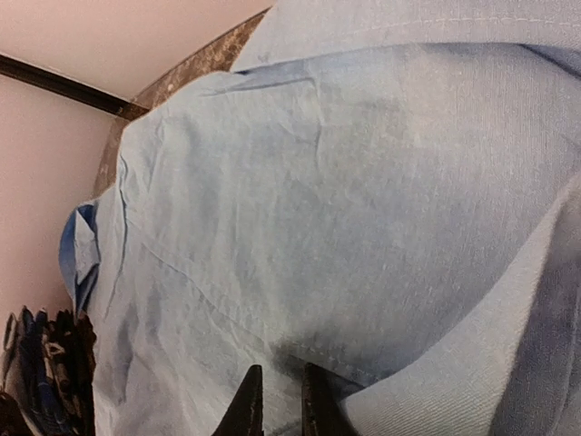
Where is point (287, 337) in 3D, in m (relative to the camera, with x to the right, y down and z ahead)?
(0.002, 0.037, 0.093)

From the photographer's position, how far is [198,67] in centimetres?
24.1

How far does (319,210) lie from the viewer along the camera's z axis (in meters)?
0.09

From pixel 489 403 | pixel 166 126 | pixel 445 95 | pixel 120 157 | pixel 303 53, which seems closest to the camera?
pixel 489 403

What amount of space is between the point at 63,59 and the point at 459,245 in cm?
58.1

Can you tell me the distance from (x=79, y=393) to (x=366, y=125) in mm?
425

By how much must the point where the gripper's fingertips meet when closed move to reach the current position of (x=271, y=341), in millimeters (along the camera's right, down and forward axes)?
(-4, -11, 4)

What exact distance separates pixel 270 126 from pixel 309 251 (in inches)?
2.05

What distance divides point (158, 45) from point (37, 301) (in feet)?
1.73

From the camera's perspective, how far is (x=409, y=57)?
0.07 metres

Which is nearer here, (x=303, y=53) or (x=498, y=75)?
(x=498, y=75)

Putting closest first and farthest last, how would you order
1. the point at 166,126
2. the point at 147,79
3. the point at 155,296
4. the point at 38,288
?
the point at 155,296, the point at 166,126, the point at 147,79, the point at 38,288

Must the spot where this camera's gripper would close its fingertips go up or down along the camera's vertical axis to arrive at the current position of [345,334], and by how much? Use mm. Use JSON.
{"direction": "up", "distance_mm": 21}

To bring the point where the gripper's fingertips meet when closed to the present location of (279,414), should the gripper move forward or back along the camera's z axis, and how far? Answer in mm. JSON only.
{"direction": "back", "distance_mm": 27}

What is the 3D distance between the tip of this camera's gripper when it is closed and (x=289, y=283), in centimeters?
3.2

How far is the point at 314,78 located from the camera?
0.10 m

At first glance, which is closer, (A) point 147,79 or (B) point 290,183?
(B) point 290,183

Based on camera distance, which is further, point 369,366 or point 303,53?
point 303,53

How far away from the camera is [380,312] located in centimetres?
7.2

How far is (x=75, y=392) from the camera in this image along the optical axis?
0.29 meters

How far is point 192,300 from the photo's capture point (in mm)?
134

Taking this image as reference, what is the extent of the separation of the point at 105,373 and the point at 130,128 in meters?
0.22

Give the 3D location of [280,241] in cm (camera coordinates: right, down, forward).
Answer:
(-0.1, 0.7, 10.2)

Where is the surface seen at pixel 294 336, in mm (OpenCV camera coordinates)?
(4, 36, 91)

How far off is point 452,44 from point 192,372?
6.26 inches

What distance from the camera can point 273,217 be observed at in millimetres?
106

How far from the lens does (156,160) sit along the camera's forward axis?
190mm
